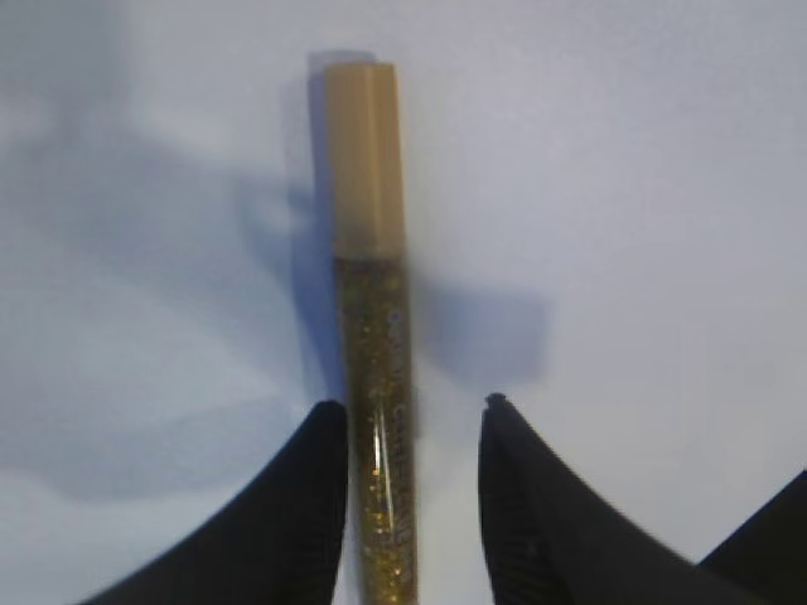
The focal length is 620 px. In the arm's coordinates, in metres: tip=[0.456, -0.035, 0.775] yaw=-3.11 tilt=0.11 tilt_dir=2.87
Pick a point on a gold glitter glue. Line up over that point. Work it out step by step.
Gold glitter glue: pixel (375, 378)
Going straight down, the gripper lands at: (413, 429)
Gap right in the image ≈ -0.008 m
Gap up in the image ≈ 0.012 m
Image right, in the arm's axes = (cos(yaw), sin(yaw)) = (cos(-3.11), sin(-3.11)) = (-1.000, -0.032)
Image up, in the arm's axes = (-sin(yaw), cos(yaw)) = (0.032, -1.000)
Move = gap right × image right + gap up × image up = -0.008 × (-1.000, -0.032) + 0.012 × (0.032, -1.000) = (0.008, -0.012) m
Target = tip + move = (0.456, -0.035) + (0.008, -0.012) = (0.464, -0.047) m
Length of the move = √(0.008² + (-0.012)²) = 0.014 m
Lined up to begin with (within 0.02 m)? 0.014 < 0.02, so yes
